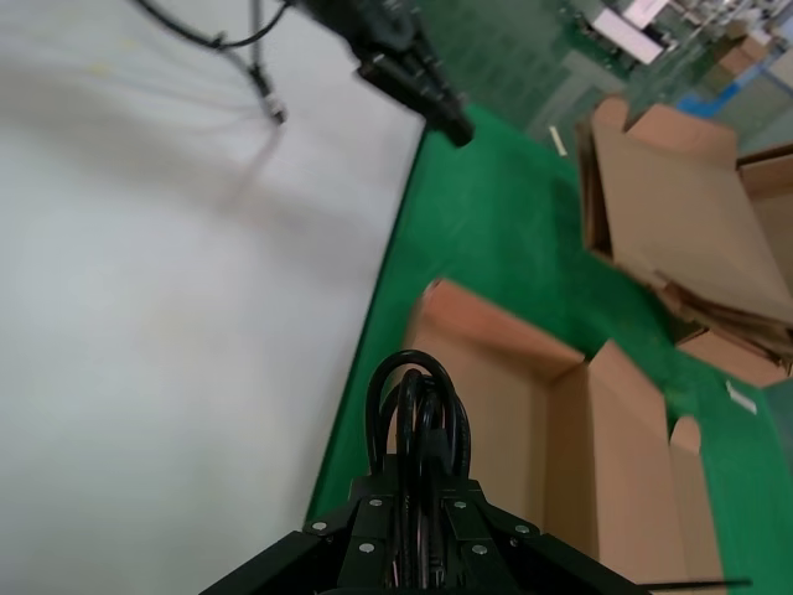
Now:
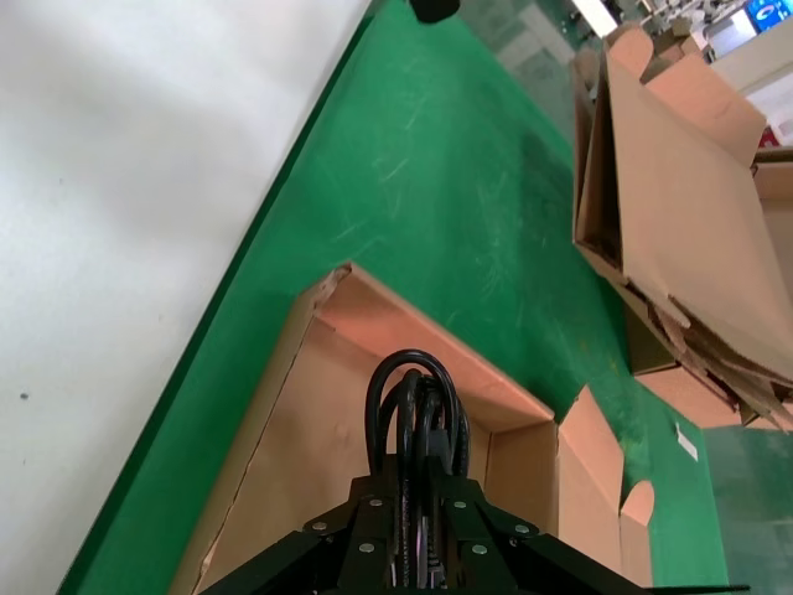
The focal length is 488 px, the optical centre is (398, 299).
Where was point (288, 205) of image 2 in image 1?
[398, 256]
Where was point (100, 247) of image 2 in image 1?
[308, 292]
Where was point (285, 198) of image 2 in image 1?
[396, 252]
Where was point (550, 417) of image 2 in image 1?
[582, 358]
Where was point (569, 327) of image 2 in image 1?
[608, 313]
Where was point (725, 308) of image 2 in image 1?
[707, 273]
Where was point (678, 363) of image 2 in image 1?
[704, 328]
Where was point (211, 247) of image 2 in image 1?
[359, 286]
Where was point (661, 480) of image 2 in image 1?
[712, 423]
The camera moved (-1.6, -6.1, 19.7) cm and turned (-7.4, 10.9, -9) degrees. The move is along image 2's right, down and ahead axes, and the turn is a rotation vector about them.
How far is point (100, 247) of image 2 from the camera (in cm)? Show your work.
Same point in image 1: (308, 292)
Lens distortion: small
With the camera's turn undone = (308, 292) rotated by (7.4, -10.9, 9) degrees = (213, 204)
Disparity in x = 213 - 100 = 113 px
Pixels from centre = 213 - 398 = -185 px
Depth = (focal length * move right - pixels from centre * move ahead) / disparity = (488 * (-1.6) - (-185) * 19.7) / 113 = (-780.8 - (-3644.5)) / 113 = 2863.7 / 113 = 25.3 cm
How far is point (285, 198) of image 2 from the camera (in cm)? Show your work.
Same point in image 1: (396, 252)
Lens distortion: small
With the camera's turn undone = (396, 252) rotated by (7.4, -10.9, 9) degrees = (314, 179)
Disparity in x = 314 - 285 = 29 px
Pixels from centre = 314 - 398 = -84 px
Depth = (focal length * move right - pixels from centre * move ahead) / disparity = (488 * (-1.6) - (-84) * 19.7) / 29 = (-780.8 - (-1654.8)) / 29 = 874 / 29 = 30.1 cm
